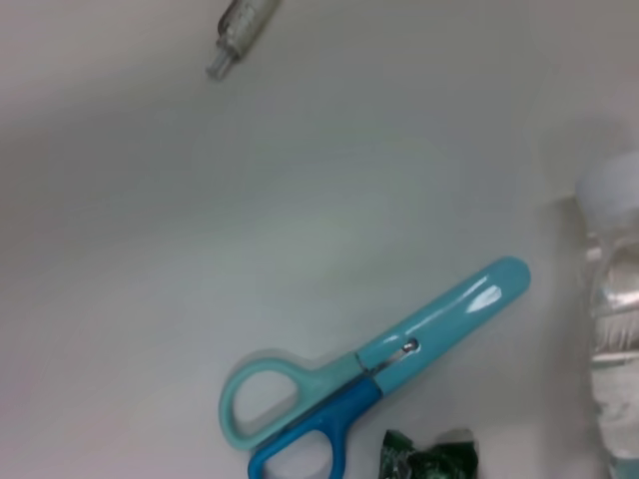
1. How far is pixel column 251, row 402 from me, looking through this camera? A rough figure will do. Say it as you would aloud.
Twenty-two centimetres
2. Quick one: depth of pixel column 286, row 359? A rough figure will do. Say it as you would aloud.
Twenty-two centimetres
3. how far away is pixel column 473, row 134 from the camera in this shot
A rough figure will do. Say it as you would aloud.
Twenty-three centimetres
